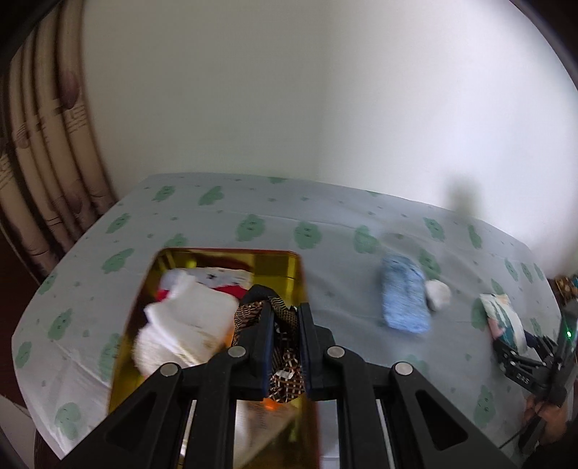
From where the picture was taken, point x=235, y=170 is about 0.482 metres away.
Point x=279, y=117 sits 0.380 metres from the camera.
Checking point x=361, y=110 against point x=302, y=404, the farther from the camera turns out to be point x=361, y=110.
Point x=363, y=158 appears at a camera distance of 0.403 metres.
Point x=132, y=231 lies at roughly 0.346 metres from the camera.
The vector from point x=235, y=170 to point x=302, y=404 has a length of 0.470 metres.
